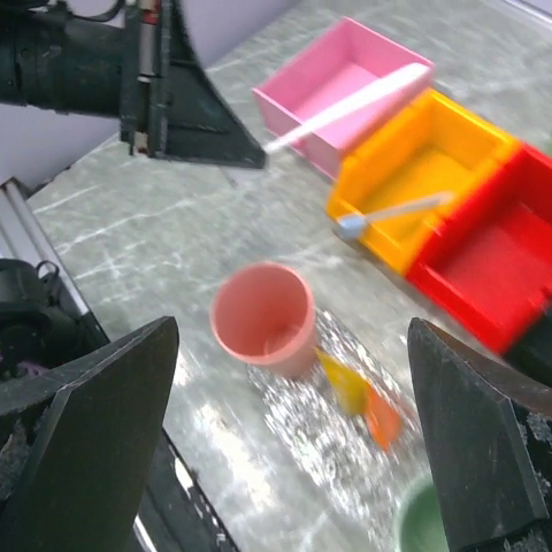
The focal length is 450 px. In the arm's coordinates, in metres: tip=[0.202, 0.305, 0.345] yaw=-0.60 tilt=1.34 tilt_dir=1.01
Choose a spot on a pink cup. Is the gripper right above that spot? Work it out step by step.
Pink cup: pixel (263, 311)
Where the gripper would land: (365, 441)
Offset right in the image ≈ -0.090 m
Offset up in the image ≈ 0.117 m
Image right, in the arm's axes = (cos(yaw), sin(yaw)) = (cos(-0.60), sin(-0.60)) = (0.825, -0.565)
Image up, in the arm's axes = (-sin(yaw), cos(yaw)) = (0.565, 0.825)
Move = offset right × image right + offset up × image up = -0.090 × (0.825, -0.565) + 0.117 × (0.565, 0.825) = (-0.008, 0.147) m
Target = tip + move = (0.202, 0.305) + (-0.008, 0.147) = (0.194, 0.452) m
Distance to move = √((-0.008)² + 0.147²) = 0.147 m
Lined up (within 0.02 m)? 0.147 ≥ 0.02, so no
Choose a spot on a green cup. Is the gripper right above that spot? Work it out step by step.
Green cup: pixel (427, 526)
Where the gripper would land: (365, 441)
Offset right in the image ≈ 0.051 m
Offset up in the image ≈ -0.073 m
Image right, in the arm's axes = (cos(yaw), sin(yaw)) = (cos(-0.60), sin(-0.60)) = (0.825, -0.565)
Image up, in the arm's axes = (-sin(yaw), cos(yaw)) = (0.565, 0.825)
Move = offset right × image right + offset up × image up = 0.051 × (0.825, -0.565) + (-0.073) × (0.565, 0.825) = (0.001, -0.089) m
Target = tip + move = (0.202, 0.305) + (0.001, -0.089) = (0.203, 0.216) m
Distance to move = √(0.001² + (-0.089)²) = 0.089 m
Lined up (within 0.02 m)? 0.089 ≥ 0.02, so no
